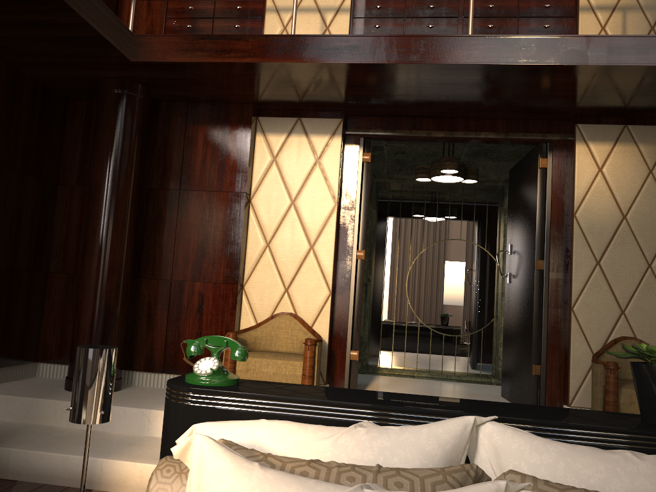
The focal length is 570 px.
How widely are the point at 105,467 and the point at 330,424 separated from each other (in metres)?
1.60

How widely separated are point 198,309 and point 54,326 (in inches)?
39.9

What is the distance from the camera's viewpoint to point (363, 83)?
3350 millimetres

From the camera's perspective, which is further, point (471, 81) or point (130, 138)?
point (130, 138)

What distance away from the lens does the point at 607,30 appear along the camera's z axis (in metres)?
3.65

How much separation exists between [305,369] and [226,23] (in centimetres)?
253

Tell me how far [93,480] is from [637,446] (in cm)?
223

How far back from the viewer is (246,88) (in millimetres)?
3560

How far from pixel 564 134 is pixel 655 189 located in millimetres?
647

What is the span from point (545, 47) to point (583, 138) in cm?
89

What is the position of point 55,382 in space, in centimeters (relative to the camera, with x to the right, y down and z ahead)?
(-176, 88, 367)

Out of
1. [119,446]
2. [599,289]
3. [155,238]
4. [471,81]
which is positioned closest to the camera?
[119,446]

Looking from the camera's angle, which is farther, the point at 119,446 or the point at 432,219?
the point at 432,219

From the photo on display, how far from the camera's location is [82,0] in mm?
2763

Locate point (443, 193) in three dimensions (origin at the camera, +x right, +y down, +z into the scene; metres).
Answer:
(1.14, -0.52, 5.60)

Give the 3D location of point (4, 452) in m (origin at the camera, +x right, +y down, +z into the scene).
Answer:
(-1.49, 0.95, 2.62)

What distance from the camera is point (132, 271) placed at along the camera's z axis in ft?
12.5

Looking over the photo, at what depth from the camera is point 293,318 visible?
362cm

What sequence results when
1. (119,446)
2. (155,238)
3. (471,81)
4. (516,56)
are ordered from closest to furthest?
1. (119,446)
2. (516,56)
3. (471,81)
4. (155,238)

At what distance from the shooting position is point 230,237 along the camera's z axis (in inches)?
147

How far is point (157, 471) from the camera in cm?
129

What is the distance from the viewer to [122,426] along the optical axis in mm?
3036

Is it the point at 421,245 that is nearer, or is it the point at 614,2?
the point at 614,2
